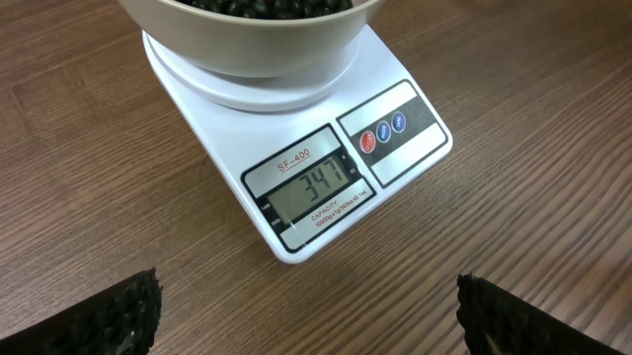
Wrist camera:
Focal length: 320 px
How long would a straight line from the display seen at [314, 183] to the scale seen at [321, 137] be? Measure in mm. Roughly 31 mm.
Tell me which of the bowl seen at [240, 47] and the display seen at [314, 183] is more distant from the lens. The display.
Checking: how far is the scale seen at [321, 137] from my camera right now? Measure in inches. Roughly 8.1 in.
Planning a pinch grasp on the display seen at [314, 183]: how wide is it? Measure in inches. Roughly 0.8 in.
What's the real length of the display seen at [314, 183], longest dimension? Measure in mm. Roughly 49 mm.
